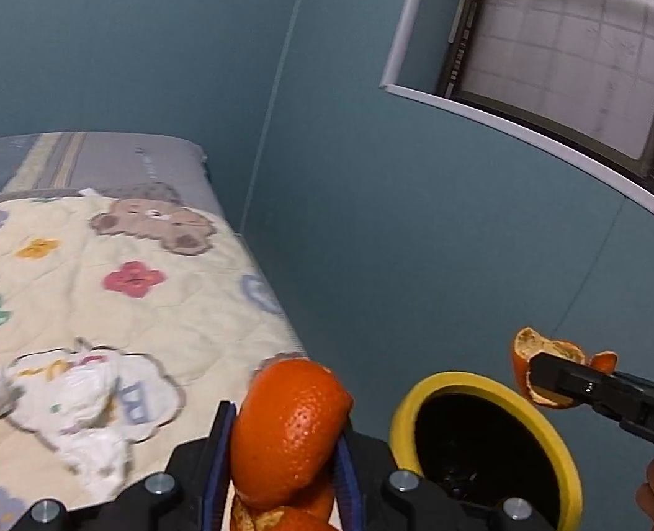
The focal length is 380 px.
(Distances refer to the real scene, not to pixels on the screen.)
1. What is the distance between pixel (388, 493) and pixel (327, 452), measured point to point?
0.9 inches
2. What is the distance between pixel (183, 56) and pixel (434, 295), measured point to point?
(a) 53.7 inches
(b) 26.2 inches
(a) 53.7 inches
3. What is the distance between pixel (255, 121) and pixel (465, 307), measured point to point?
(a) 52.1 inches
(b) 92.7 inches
(a) 52.1 inches
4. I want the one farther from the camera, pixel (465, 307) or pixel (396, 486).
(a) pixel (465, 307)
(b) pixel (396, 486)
(a) pixel (465, 307)
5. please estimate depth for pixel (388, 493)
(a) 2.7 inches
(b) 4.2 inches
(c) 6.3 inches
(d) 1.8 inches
(a) 2.7 inches
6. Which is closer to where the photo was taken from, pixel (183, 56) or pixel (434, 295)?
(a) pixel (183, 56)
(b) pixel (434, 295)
(b) pixel (434, 295)
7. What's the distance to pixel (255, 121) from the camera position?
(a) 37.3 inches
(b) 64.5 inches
(b) 64.5 inches
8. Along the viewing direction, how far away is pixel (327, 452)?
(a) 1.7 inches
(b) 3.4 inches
(b) 3.4 inches
